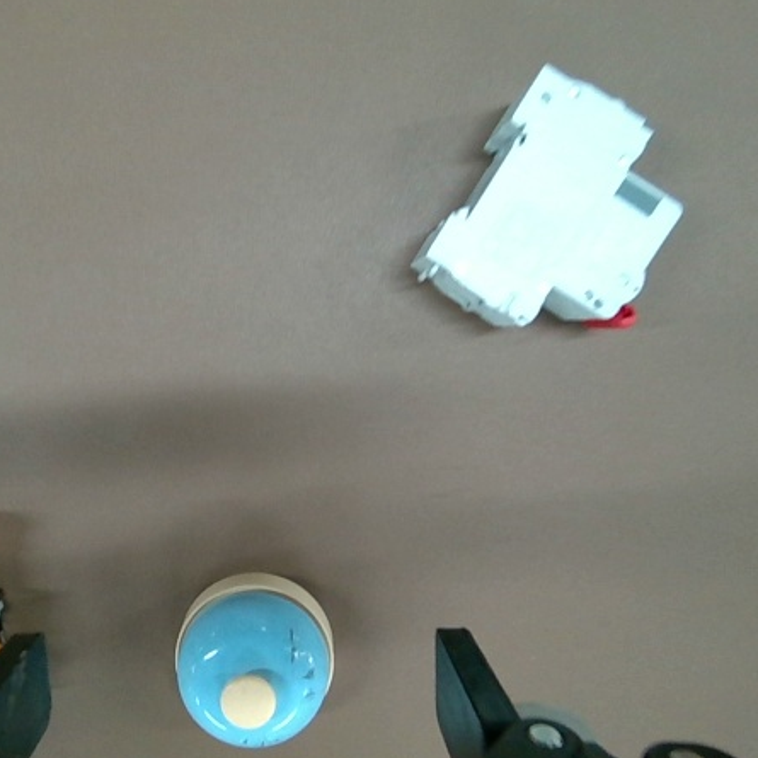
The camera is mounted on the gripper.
How far forward must the end effector still travel before its fingertips draw level with the white circuit breaker, in cm? Roughly is fine. 7 cm
What's the horizontal offset of the white circuit breaker from the tool tip in this view, in cm? Roughly is fine. 10 cm right
How far should the fingers shift up or down, in the wrist frame, to be in line with the white circuit breaker, in cm? Roughly is fine. 11 cm up
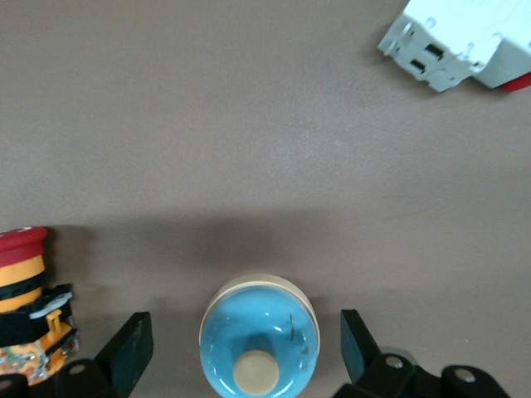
What's the horizontal offset of the white circuit breaker from the tool tip in this view, in cm? Roughly is fine. 9 cm right
How far should the fingers shift up or down, in the wrist frame, to be in line with the white circuit breaker, in cm? Roughly is fine. 13 cm up
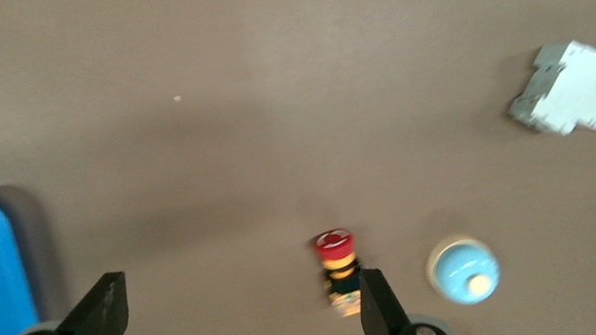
What's the horizontal offset of the white circuit breaker from the tool tip in this view, in cm? Roughly is fine. 28 cm right
How far should the fingers shift up or down, in the wrist frame, to be in line with the white circuit breaker, in cm? Roughly is fine. 7 cm up
